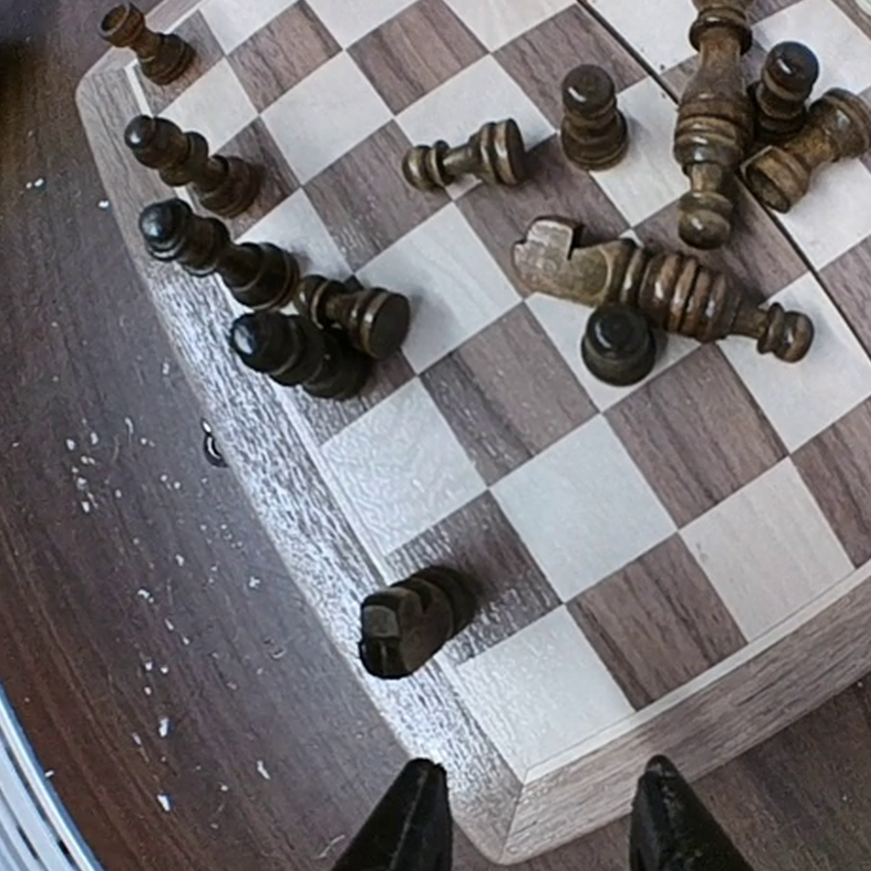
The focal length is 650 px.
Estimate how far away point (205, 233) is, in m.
0.113
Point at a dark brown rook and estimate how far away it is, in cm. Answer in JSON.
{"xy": [841, 129], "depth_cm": 11.8}
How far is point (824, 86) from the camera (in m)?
0.132
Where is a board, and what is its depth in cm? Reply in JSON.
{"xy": [697, 546], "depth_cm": 13.5}
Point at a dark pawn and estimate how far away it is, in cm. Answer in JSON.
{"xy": [284, 347], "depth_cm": 11.2}
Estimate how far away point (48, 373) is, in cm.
19.2
